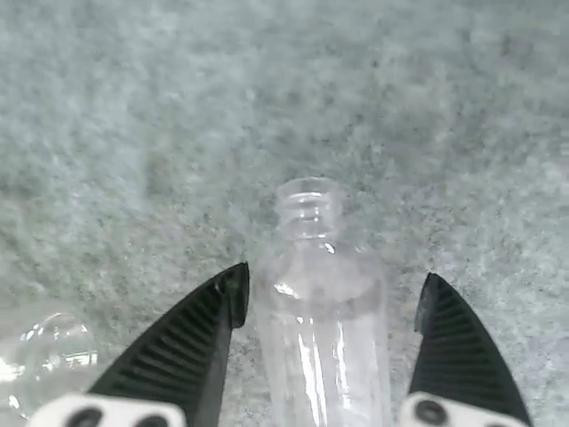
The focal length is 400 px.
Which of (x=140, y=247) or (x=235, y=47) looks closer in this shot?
(x=235, y=47)

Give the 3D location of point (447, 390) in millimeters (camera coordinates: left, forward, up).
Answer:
(-32, 82, -36)

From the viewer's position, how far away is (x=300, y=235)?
0.443 ft

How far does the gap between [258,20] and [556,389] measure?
188 mm

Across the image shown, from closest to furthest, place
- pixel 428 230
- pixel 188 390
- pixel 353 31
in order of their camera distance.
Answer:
pixel 188 390 < pixel 353 31 < pixel 428 230

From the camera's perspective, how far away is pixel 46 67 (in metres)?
0.121

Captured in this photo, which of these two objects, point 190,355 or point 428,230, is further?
point 428,230

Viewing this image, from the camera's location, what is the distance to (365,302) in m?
0.144

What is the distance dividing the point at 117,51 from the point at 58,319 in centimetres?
10.5

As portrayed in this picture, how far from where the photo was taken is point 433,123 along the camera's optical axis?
0.126 m

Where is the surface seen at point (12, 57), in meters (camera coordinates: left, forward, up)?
(0.084, 0.120, 0.047)

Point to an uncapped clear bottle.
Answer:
[315, 302]

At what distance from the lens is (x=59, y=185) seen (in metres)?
0.136

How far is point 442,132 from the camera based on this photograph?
0.127m

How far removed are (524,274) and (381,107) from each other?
3.30 inches

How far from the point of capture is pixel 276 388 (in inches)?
6.71

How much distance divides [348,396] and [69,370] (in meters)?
0.116

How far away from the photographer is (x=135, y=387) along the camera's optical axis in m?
0.083
